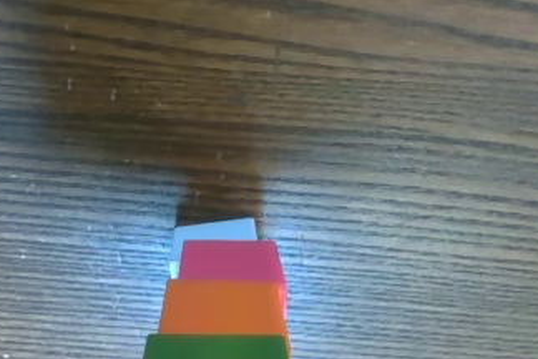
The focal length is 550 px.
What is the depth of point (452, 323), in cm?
18.9
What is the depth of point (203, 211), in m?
0.17
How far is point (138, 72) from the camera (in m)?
0.15
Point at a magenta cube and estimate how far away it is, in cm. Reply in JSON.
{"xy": [216, 260], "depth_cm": 13.8}
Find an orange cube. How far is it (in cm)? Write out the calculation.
Location: (208, 306)
Endpoints: (165, 299), (285, 319)
Span in pixels = sqrt((285 - 165)**2 + (319 - 299)**2) = 122 px
Actual span ~ 2.5 cm
Depth = focal length * actual span / span in pixels = 550 * 2.5 / 122 = 11.3 cm
